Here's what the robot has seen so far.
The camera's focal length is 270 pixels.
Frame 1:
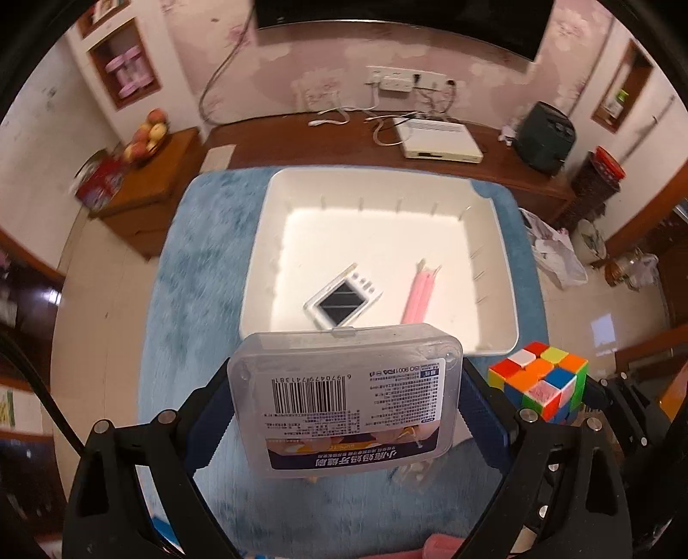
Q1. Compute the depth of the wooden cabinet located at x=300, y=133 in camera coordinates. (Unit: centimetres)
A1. 89

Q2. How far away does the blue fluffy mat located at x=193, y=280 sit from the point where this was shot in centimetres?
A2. 36

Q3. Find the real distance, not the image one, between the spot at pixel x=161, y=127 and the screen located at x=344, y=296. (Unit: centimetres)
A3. 99

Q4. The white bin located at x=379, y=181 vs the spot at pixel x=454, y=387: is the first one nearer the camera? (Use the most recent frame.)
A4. no

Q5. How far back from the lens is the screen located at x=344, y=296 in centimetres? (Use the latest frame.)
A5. 33

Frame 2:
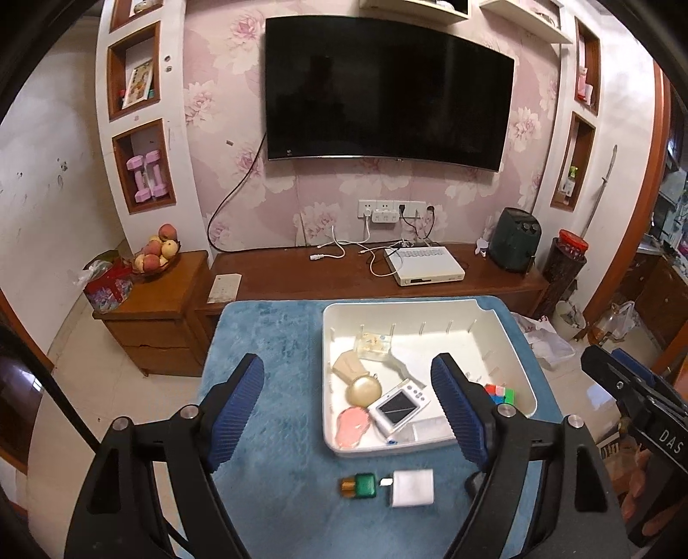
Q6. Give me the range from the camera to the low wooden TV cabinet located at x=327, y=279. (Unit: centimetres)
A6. 106

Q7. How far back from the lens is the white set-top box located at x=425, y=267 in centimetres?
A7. 108

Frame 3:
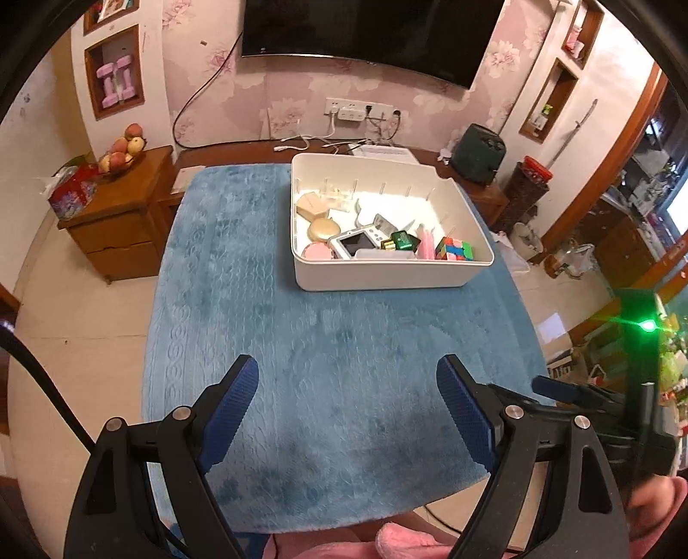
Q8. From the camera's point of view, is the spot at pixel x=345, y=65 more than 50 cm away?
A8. yes

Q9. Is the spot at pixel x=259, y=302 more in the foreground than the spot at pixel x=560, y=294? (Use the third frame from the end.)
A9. yes

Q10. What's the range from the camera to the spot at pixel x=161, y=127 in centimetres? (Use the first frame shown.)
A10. 68

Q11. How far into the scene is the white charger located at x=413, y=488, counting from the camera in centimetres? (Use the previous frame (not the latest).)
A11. 25

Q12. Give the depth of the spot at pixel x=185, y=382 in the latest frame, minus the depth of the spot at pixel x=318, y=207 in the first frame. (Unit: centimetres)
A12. -13

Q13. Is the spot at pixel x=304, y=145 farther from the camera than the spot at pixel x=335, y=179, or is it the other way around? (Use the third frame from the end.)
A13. spot at pixel x=304, y=145

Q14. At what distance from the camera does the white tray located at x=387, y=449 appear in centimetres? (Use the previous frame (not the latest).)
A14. 27

